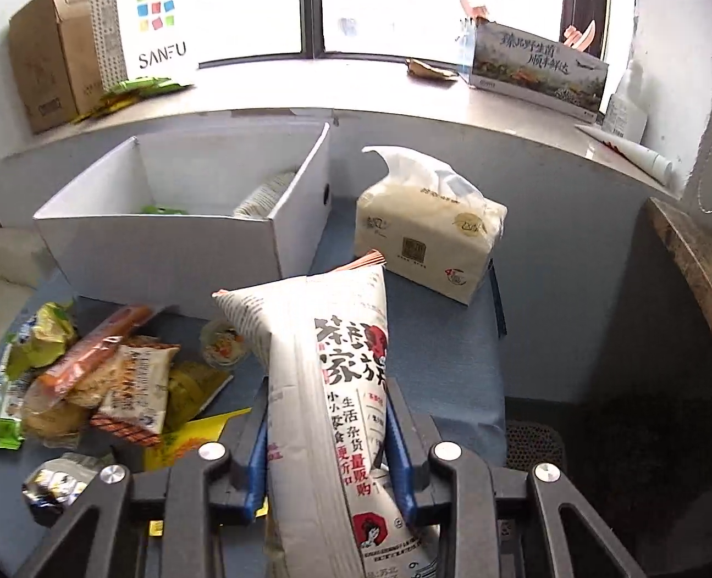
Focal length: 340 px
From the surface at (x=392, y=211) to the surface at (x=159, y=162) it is 34.1 cm.
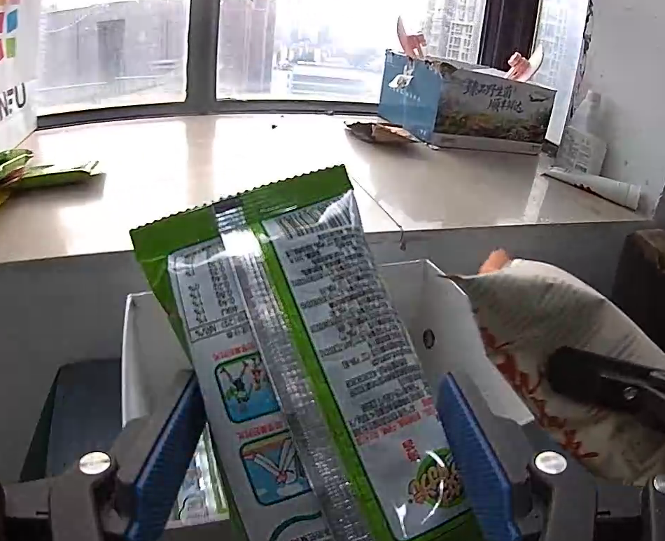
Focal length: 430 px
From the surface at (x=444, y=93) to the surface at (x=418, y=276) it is 44.5 cm.
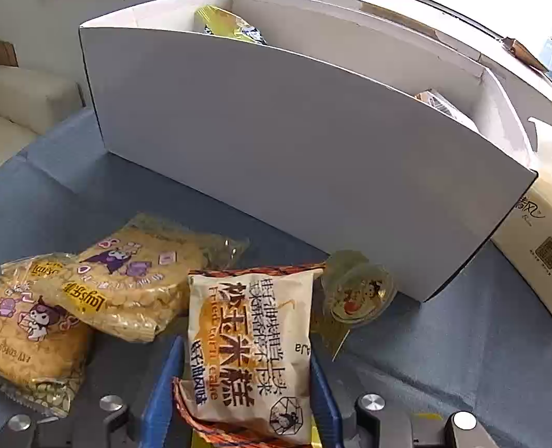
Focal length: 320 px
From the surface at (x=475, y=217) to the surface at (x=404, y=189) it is 4.0 cm.
